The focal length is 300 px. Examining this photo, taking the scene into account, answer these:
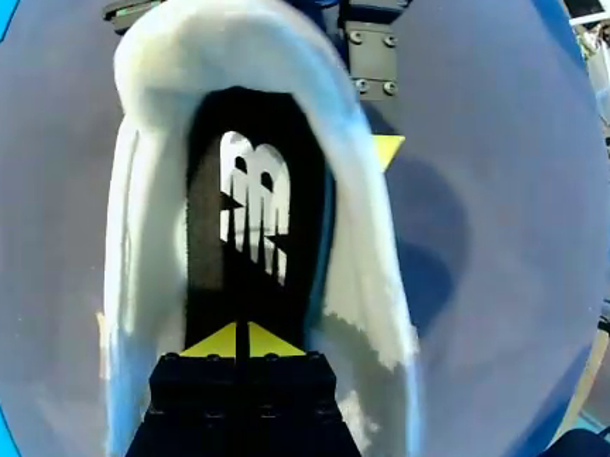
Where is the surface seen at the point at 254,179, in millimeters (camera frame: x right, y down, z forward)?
(-19, -19, 112)

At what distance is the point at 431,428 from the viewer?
172 mm

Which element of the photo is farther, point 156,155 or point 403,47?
point 403,47

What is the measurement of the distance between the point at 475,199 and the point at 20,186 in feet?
1.092

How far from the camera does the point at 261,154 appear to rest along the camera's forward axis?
111 mm

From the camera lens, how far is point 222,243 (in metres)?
0.113

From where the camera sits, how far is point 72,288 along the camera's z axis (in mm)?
160

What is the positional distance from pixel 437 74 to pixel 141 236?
0.191 m

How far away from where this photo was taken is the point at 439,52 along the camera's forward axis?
16.3 cm

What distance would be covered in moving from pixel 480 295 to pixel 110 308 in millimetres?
200

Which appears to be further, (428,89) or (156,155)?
(428,89)

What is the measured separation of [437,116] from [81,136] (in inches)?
9.36

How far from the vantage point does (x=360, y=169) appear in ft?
0.251

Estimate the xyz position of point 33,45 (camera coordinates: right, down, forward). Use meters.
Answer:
(-0.244, -0.173, 0.149)

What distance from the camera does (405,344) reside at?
0.259ft

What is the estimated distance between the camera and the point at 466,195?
166mm

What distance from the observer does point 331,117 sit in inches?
2.74

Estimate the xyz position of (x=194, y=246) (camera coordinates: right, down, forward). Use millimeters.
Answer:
(-43, 7, 111)

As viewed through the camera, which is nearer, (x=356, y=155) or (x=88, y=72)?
(x=356, y=155)

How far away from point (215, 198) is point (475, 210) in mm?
154

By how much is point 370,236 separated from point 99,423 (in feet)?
0.843
